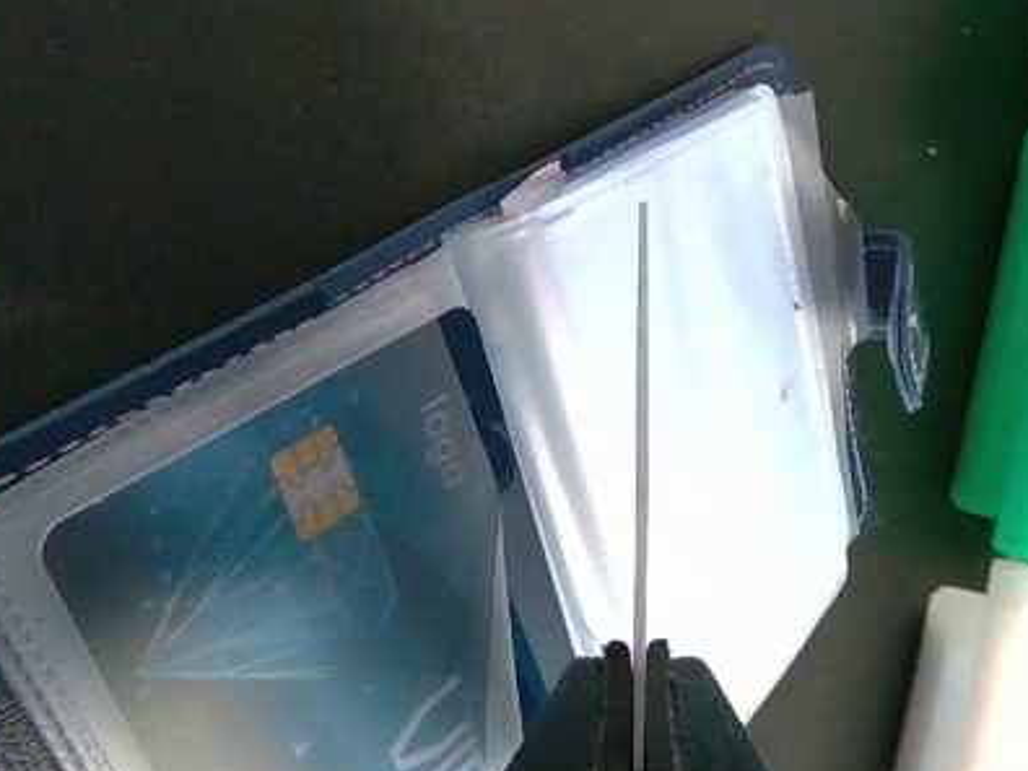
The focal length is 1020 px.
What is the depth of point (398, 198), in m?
0.128
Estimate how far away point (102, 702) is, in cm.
9.5
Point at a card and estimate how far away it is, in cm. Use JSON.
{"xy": [279, 595], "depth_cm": 10.8}
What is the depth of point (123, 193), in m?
0.104
